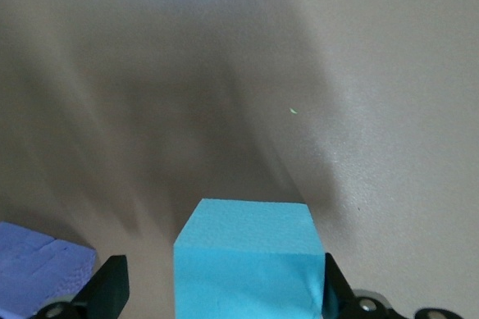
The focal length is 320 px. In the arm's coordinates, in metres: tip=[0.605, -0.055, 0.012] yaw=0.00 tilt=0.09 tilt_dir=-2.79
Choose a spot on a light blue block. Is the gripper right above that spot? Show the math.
Light blue block: pixel (249, 257)
Where the gripper would land: (222, 257)
Gap right in the image ≈ 0.017 m
Gap up in the image ≈ 0.023 m
Image right, in the arm's axes = (cos(yaw), sin(yaw)) = (cos(0.00), sin(0.00)) = (1.000, 0.000)
Image up, in the arm's axes = (-sin(yaw), cos(yaw)) = (0.000, 1.000)
Move = gap right × image right + gap up × image up = 0.017 × (1.000, 0.000) + 0.023 × (0.000, 1.000) = (0.017, 0.023) m
Target = tip + move = (0.605, -0.055) + (0.017, 0.023) = (0.622, -0.032) m
Distance to move = √(0.017² + 0.023²) = 0.029 m
Lined up (within 0.02 m)? 0.029 ≥ 0.02, so no
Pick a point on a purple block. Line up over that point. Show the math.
Purple block: pixel (29, 267)
Where the gripper would land: (222, 257)
Gap right in the image ≈ -0.098 m
Gap up in the image ≈ -0.002 m
Image right, in the arm's axes = (cos(yaw), sin(yaw)) = (cos(0.00), sin(0.00)) = (1.000, 0.000)
Image up, in the arm's axes = (-sin(yaw), cos(yaw)) = (0.000, 1.000)
Move = gap right × image right + gap up × image up = -0.098 × (1.000, 0.000) + (-0.002) × (0.000, 1.000) = (-0.098, -0.002) m
Target = tip + move = (0.605, -0.055) + (-0.098, -0.002) = (0.507, -0.057) m
Distance to move = √((-0.098)² + (-0.002)²) = 0.098 m
Lined up before the move (within 0.02 m)? 0.098 ≥ 0.02, so no
